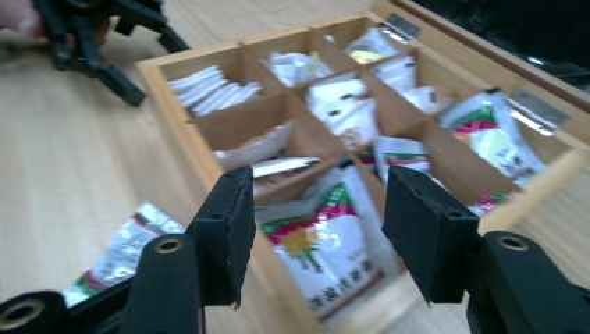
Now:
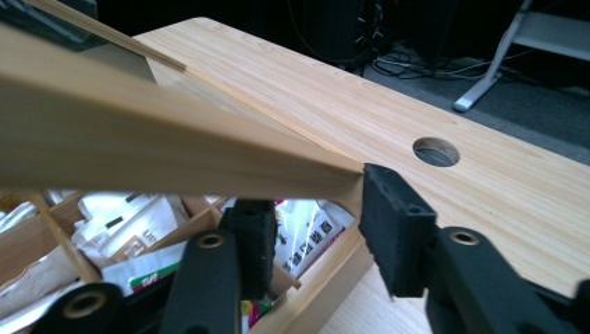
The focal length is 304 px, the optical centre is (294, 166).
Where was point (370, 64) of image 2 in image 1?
hidden
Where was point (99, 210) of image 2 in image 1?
[320, 100]
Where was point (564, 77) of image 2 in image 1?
out of view
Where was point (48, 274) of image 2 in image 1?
[274, 143]
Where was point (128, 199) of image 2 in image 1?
[343, 98]
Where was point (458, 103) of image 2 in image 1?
hidden
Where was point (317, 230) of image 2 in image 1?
[510, 161]
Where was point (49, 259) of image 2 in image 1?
[281, 130]
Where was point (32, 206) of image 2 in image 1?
[259, 87]
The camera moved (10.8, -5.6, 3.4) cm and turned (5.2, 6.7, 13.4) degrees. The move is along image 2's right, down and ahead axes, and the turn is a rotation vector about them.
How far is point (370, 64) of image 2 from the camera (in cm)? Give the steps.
Same point in image 1: hidden, so can't triangulate
Depth by eye ≈ 187.6 cm
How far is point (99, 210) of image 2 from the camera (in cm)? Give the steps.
Same point in image 1: (320, 100)
Lens distortion: small
Corrected for the turn = (320, 100) rotated by (-5.2, -6.7, -13.4) degrees = (272, 128)
Disparity in x = 272 - 99 = 173 px
Pixels from centre = 272 - 294 = -22 px
Depth = (focal length · move right - pixels from centre · move ahead) / disparity = (304 · 10.8 - (-22) · 3.4) / 173 = (3283.2 - (-74.8)) / 173 = 3358 / 173 = 19.4 cm
